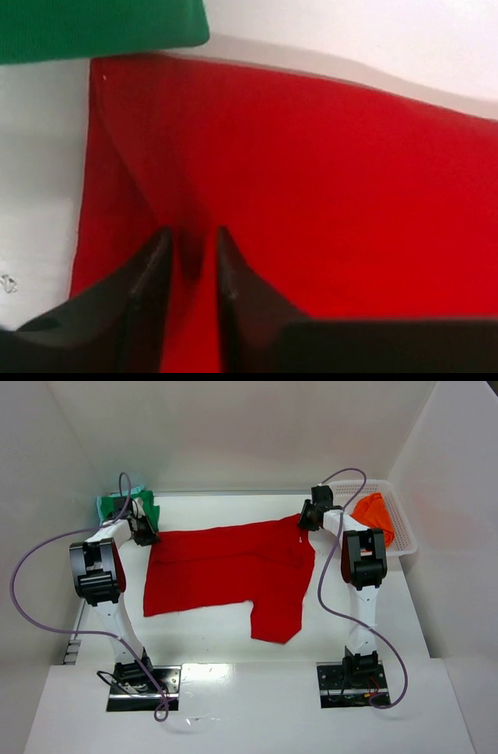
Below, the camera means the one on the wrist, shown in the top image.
| L/R of the red cloth at (x=368, y=201) w.r.t. gripper | right |
| the red cloth at (x=368, y=201) forward offset from the jaw tips along the approach axis | 3.4 cm |
